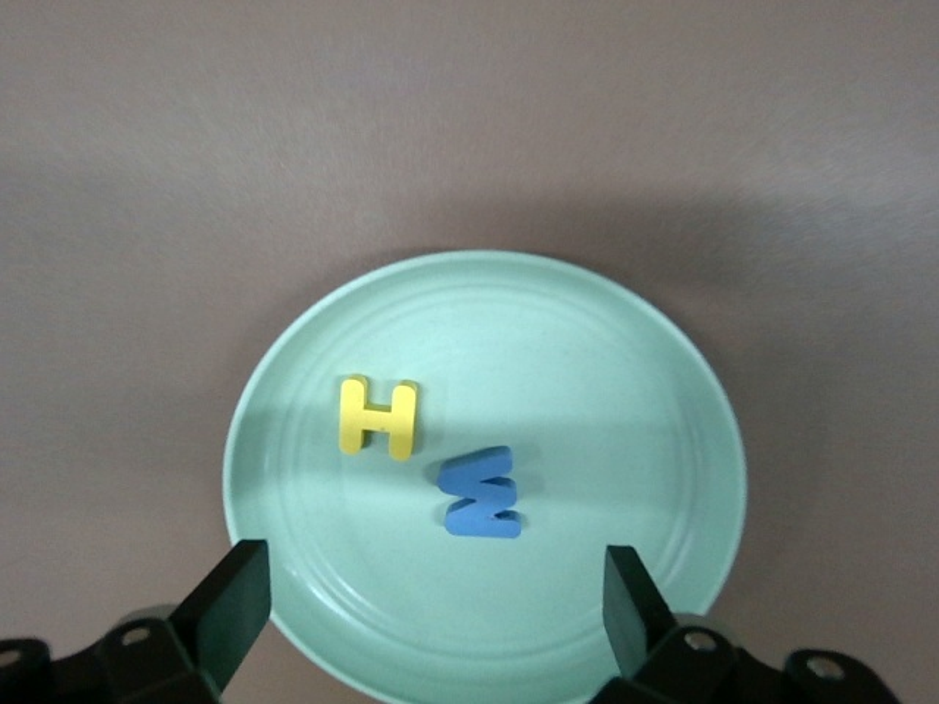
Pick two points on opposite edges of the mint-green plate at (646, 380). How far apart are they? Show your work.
Physical span ≈ 19.8 cm
Edges: (223, 477), (746, 477)
Apparent span = 746 − 223 = 523 px
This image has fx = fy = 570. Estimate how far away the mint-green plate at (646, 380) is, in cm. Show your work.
Distance from the camera = focal length × physical span ÷ apparent span = 570 × 19.8 ÷ 523 = 21.6 cm
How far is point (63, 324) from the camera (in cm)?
23.2
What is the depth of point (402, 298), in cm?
21.2
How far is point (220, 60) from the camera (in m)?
0.205
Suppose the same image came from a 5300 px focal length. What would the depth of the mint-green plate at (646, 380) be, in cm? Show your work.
Distance from the camera = focal length × physical span ÷ apparent span = 5300 × 19.8 ÷ 523 = 200.7 cm
